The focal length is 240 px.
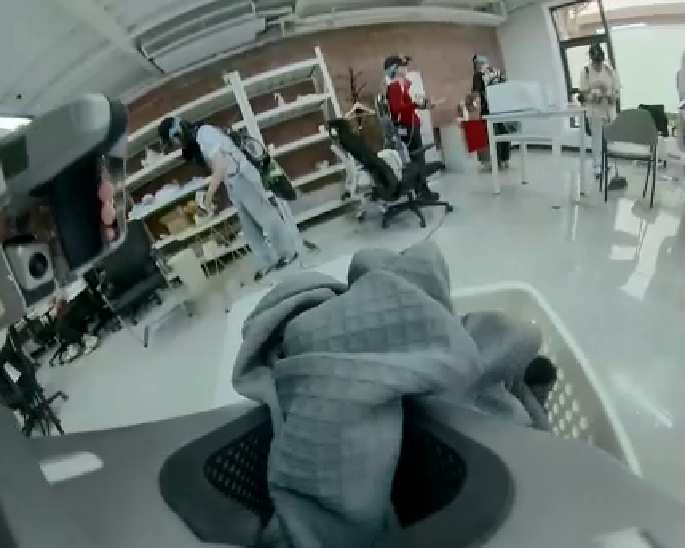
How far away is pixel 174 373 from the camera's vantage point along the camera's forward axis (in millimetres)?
1448

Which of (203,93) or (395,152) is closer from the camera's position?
(395,152)

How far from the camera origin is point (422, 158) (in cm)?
183.4

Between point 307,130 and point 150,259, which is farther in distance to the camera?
point 307,130

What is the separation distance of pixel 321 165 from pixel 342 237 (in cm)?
147.1

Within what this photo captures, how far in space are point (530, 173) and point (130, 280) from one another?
4754mm

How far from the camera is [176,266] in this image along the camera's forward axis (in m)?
2.518

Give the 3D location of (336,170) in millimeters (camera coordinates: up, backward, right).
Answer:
(1362, -3039, -82)

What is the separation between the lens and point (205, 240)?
304.5 cm

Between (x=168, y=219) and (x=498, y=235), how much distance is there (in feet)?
11.300

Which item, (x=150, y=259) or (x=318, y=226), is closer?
(x=150, y=259)

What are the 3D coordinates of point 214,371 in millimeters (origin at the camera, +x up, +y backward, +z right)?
(-613, -1359, -802)

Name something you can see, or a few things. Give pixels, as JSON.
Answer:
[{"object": "grey waffle-textured cloth", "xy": [347, 353]}]

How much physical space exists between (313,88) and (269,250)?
250.1 centimetres

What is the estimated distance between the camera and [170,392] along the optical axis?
1296 millimetres

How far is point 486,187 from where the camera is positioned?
2.501 metres

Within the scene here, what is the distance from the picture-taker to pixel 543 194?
1.942 metres

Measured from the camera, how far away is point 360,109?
2.898 metres
